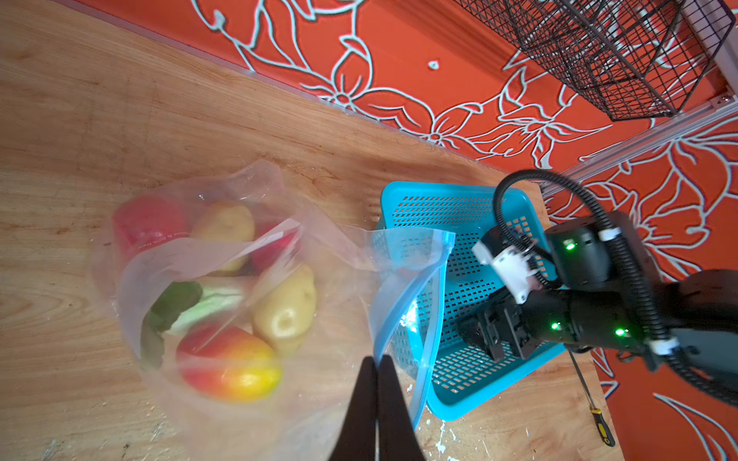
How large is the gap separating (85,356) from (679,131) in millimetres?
1068

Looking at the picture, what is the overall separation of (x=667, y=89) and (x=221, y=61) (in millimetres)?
835

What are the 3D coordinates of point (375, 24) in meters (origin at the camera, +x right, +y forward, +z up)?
(0.000, 0.391, 0.280)

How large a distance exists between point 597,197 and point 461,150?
1.366ft

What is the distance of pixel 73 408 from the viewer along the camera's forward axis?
0.726 feet

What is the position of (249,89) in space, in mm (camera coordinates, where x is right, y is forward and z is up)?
(-199, 409, 196)

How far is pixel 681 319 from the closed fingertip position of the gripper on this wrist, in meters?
0.273

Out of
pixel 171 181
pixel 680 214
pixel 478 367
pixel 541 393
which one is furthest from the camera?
pixel 680 214

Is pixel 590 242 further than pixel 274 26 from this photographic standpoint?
No

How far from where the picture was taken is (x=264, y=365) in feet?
0.718

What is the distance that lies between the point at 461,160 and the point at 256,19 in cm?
47.8

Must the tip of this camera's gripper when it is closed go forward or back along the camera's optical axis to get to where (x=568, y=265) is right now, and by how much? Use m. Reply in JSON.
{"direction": "forward", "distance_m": 0.165}

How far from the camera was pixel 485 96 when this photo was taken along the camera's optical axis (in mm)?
518

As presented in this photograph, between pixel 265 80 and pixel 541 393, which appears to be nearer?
pixel 265 80

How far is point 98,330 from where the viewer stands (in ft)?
0.798

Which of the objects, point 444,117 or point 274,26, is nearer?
point 274,26

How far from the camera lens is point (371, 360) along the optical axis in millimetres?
87

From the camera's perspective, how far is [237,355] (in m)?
0.212

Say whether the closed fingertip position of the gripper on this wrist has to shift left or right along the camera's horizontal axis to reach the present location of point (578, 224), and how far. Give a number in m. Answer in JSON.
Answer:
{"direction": "right", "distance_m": 0.203}

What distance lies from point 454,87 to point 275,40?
0.325 meters

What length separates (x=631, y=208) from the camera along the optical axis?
65.4 cm

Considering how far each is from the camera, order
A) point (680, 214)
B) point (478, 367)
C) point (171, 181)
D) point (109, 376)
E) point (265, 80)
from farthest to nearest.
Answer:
point (680, 214) > point (265, 80) > point (478, 367) > point (171, 181) > point (109, 376)

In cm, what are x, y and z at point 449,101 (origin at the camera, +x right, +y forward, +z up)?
(15.1, 52.4, 22.8)

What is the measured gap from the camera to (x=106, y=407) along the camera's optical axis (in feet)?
0.754

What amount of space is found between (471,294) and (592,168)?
559mm

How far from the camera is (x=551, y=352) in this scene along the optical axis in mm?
417

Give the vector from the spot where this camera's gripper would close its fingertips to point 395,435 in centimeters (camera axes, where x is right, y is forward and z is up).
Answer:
(0.6, -3.2, 0.3)
